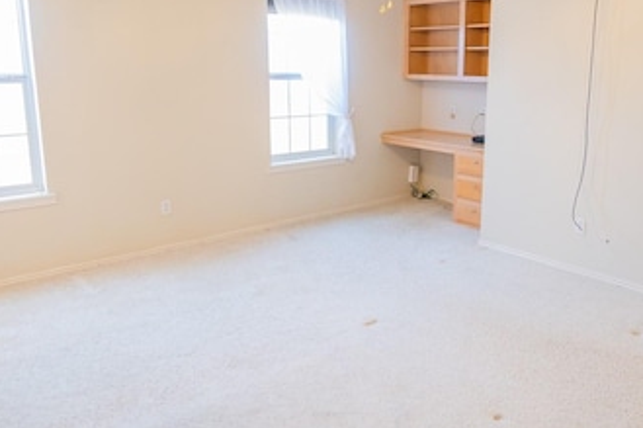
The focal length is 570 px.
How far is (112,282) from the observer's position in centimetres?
401

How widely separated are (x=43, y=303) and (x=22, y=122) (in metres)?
1.22

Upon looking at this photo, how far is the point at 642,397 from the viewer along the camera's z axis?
240cm

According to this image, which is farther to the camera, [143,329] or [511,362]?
[143,329]

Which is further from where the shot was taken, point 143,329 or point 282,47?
point 282,47

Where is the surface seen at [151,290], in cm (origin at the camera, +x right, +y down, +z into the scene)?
(-106, 47, 384)

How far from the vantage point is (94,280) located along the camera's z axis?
406 centimetres

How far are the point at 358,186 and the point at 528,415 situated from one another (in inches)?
140

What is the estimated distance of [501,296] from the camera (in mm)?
3540

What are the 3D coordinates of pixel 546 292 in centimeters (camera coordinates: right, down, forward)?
(148, 51, 357)

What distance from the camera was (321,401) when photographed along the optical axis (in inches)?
100.0

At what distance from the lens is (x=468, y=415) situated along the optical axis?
2374 millimetres

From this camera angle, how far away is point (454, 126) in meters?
5.69

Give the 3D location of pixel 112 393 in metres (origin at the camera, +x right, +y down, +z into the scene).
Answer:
(-0.89, 0.78, 2.70)

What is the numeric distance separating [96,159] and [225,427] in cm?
250

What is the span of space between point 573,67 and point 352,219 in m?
2.44

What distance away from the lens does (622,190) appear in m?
3.51

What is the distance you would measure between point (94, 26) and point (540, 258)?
11.6 feet

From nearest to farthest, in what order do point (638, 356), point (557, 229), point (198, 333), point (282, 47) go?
point (638, 356) → point (198, 333) → point (557, 229) → point (282, 47)

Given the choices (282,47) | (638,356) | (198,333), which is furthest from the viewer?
(282,47)

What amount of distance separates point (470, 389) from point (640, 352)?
99 centimetres

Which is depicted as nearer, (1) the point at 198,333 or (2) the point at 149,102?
(1) the point at 198,333

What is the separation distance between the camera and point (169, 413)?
2.53 m
